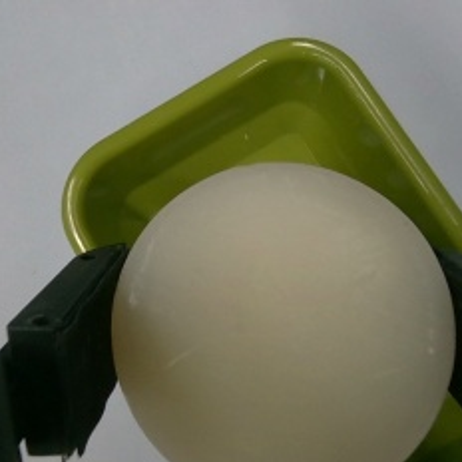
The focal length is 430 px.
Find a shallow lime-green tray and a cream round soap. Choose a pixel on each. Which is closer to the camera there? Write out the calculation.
Shallow lime-green tray: pixel (287, 106), depth ≈ 13.9 cm
Cream round soap: pixel (285, 313), depth ≈ 7.4 cm
Comparison: 7.4 < 13.9
Answer: cream round soap
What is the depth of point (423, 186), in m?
0.115
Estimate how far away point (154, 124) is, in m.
0.124
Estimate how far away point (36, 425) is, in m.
0.067
